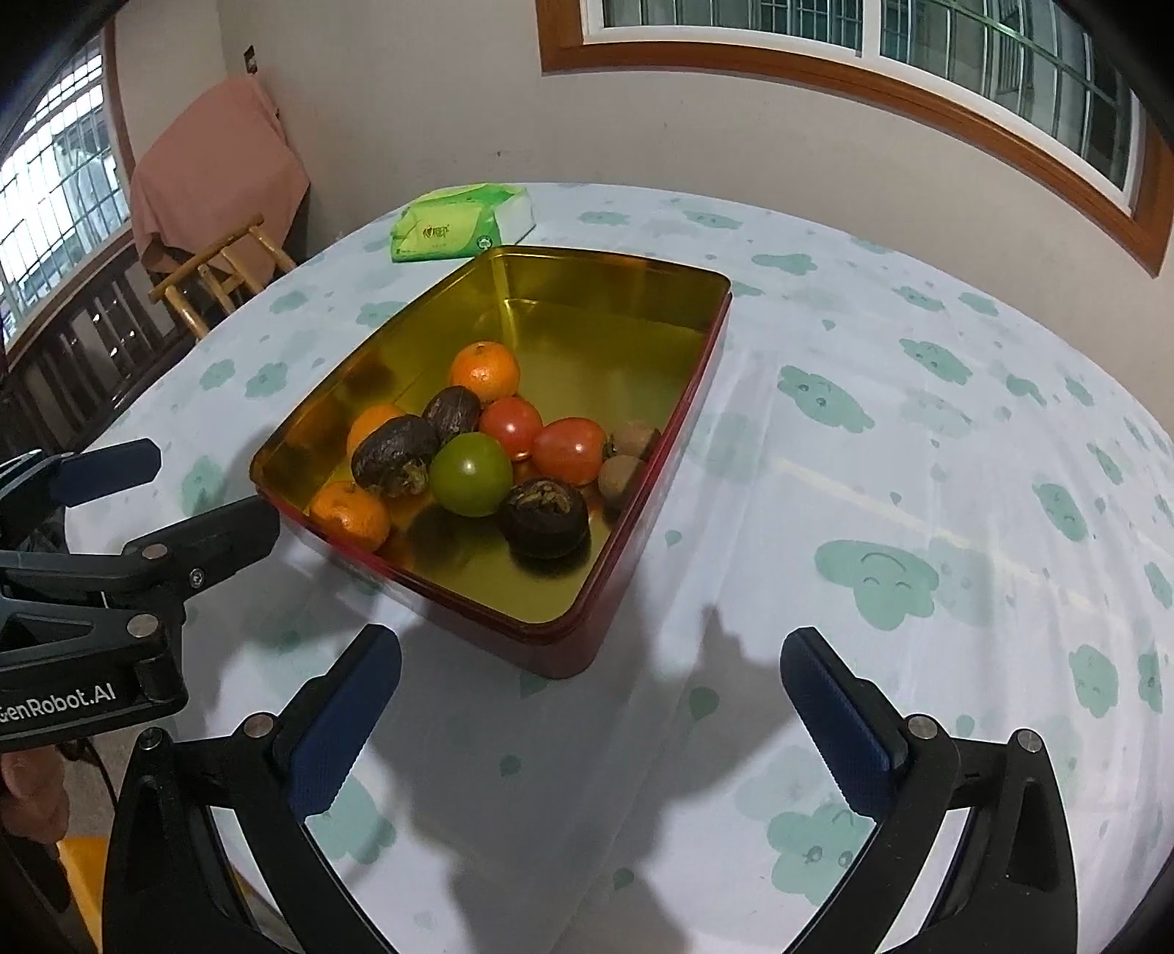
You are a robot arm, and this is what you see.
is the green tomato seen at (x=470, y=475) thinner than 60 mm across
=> Yes
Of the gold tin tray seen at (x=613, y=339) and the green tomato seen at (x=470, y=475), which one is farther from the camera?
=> The gold tin tray
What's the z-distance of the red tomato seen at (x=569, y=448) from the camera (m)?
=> Approx. 0.195 m
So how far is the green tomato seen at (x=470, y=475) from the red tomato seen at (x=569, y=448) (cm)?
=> Approx. 4.4 cm
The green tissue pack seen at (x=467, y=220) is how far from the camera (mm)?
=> Approx. 358 mm
